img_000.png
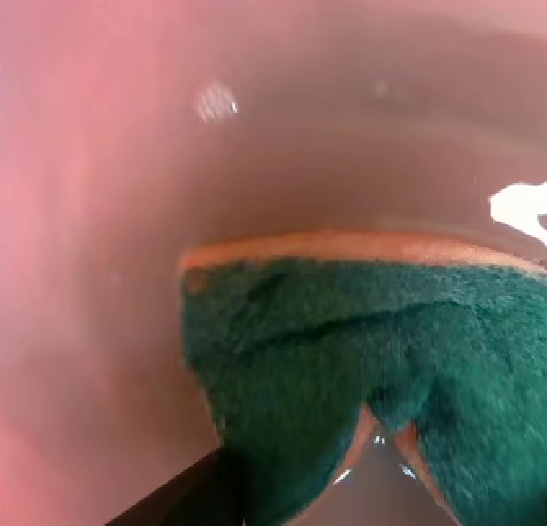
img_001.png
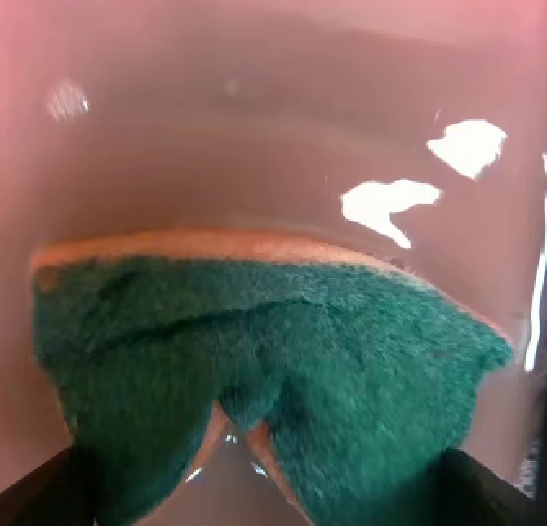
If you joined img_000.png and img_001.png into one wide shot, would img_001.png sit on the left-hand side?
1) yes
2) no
2) no
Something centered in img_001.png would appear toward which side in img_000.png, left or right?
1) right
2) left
1) right
